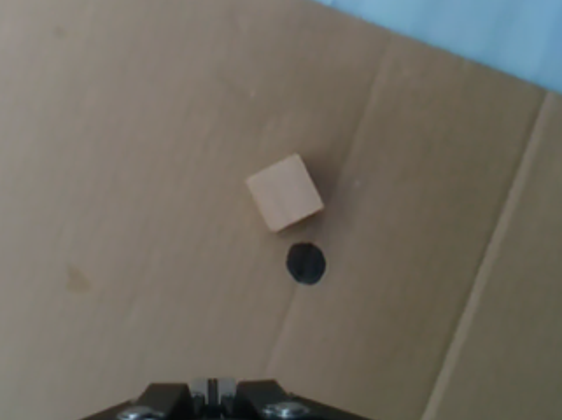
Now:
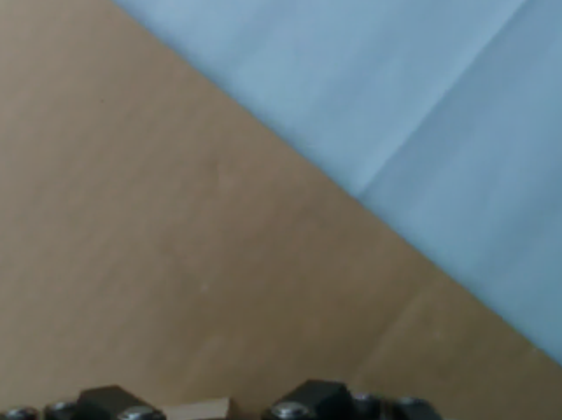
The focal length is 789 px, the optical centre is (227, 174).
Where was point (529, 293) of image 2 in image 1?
[453, 29]
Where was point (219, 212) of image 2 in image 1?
[244, 43]
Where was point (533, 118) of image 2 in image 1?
out of view
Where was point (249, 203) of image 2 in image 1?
[262, 31]
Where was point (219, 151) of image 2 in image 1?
[231, 3]
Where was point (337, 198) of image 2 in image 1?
[316, 9]
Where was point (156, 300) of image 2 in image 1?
[223, 112]
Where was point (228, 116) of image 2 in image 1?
out of view
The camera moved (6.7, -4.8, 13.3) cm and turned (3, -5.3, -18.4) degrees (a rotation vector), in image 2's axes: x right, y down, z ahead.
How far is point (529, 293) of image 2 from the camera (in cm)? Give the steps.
Match in image 1: (453, 29)
Lens distortion: small
With the camera's turn undone = (453, 29) rotated by (-3, 5.3, 18.4) degrees = (561, 159)
Parallax in y = 159 - 293 = -134 px
Pixels from centre = 159 - 174 = -15 px
Depth = (focal length * move down - pixels from centre * move ahead) / parallax = (789 * (-4.8) - (-15) * 13.3) / (-134) = (-3787.2 - (-199.5)) / (-134) = -3587.7 / (-134) = 26.8 cm
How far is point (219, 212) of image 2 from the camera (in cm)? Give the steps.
Match in image 1: (244, 43)
Lens distortion: small
With the camera's turn undone = (244, 43) rotated by (-3, 5.3, 18.4) degrees = (350, 107)
Parallax in x = 350 - 219 = 131 px
Pixels from centre = 350 - 227 = 123 px
Depth = (focal length * move right - pixels from centre * move ahead) / parallax = (789 * 6.7 - 123 * 13.3) / 131 = (5286.3 - 1635.9) / 131 = 3650.4 / 131 = 27.9 cm
